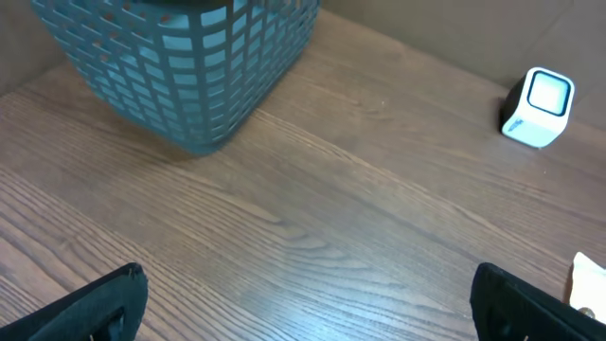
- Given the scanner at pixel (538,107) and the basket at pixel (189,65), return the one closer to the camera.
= basket
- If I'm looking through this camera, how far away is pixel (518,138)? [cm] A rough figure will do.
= 58
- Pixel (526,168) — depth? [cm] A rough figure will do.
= 56
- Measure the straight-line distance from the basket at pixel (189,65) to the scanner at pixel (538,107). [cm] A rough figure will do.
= 59
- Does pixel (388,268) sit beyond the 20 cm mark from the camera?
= yes
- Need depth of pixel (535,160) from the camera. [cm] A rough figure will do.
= 57
